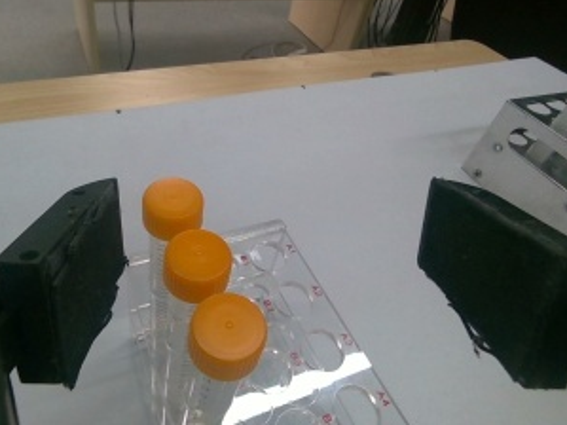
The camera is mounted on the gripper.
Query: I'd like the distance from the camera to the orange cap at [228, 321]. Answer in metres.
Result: 0.109 meters
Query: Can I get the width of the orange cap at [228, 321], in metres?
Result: 0.019 meters
